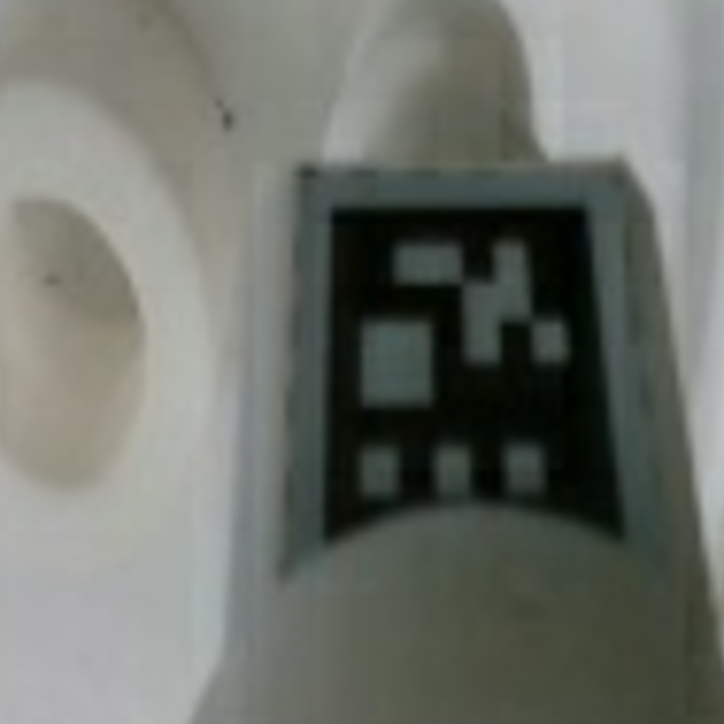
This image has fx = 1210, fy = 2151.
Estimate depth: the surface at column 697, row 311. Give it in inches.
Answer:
7.0 inches.
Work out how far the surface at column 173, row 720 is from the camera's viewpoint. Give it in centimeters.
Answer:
20.5 centimeters.
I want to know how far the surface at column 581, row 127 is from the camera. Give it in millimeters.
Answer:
176 millimeters.
